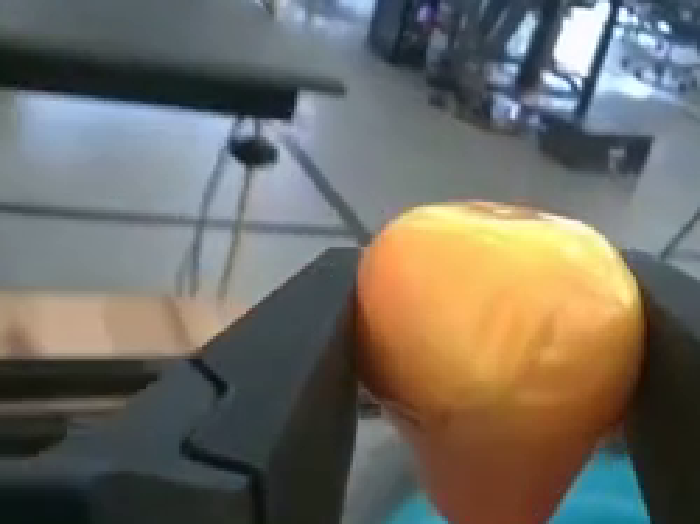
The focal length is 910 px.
<question>need width of the orange-yellow fruit near <497, 340></question>
<answer>0.028 m</answer>
<question>Please tell me the depth of the orange-yellow fruit near <497, 340> as seen from the camera.</question>
<answer>0.089 m</answer>
